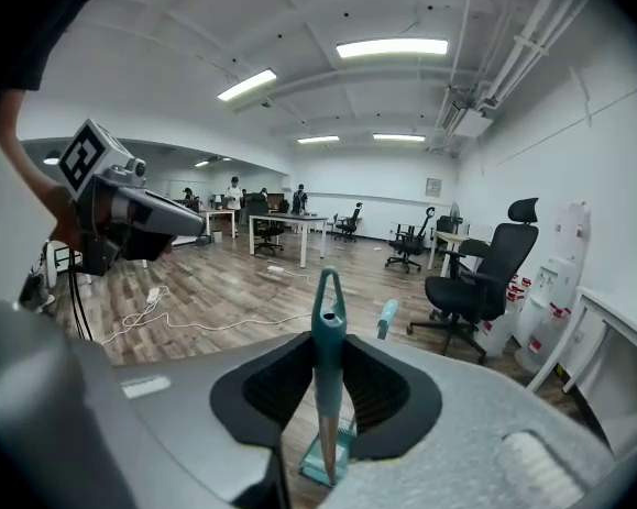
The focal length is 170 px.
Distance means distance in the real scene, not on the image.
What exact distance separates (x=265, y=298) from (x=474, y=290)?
73.45 inches

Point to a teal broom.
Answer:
(327, 319)

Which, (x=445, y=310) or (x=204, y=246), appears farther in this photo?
(x=204, y=246)

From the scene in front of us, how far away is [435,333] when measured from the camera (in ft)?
3.764

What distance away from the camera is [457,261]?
115.8 centimetres

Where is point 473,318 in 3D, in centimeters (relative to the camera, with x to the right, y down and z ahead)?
(92.7, 38.6, 72.9)

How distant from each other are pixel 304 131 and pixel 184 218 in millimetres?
5445

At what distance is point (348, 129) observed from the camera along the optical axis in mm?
3711

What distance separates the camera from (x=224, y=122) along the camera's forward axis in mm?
3270

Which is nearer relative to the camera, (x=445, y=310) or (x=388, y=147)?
(x=445, y=310)

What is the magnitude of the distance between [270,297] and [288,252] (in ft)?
5.680

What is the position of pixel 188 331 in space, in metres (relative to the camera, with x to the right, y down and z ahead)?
(-1.003, 0.585, 1.036)

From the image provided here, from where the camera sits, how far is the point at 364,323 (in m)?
1.331

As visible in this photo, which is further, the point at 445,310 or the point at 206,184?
the point at 206,184

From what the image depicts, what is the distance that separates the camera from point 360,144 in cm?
448.6

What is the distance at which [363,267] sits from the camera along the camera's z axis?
2691mm

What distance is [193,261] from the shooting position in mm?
2415

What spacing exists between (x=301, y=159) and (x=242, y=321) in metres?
6.076

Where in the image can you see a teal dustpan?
(327,460)
